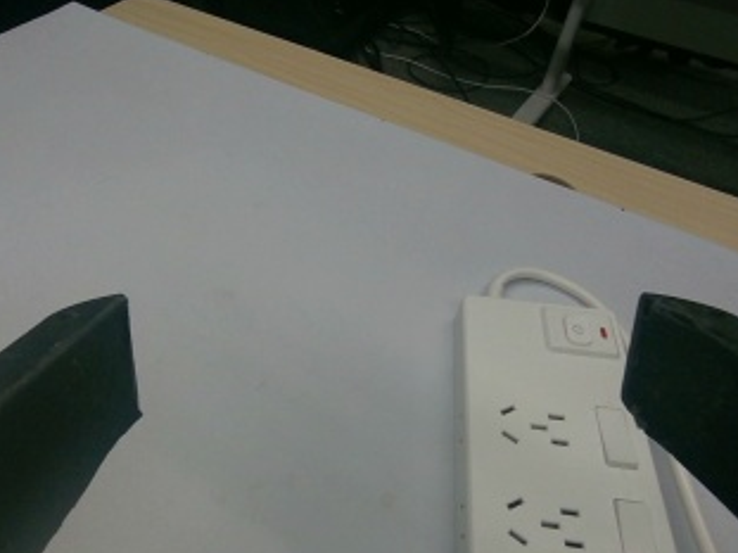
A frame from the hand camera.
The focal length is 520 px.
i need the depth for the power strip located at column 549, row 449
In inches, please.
Roughly 9.7 in
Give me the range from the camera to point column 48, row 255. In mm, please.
Roughly 327 mm
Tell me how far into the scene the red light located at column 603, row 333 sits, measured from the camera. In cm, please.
Roughly 28.9 cm
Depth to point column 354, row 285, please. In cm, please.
Roughly 33.1 cm
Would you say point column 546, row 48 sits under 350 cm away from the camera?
Yes
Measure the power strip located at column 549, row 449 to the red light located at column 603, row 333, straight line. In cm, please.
Roughly 7.9 cm
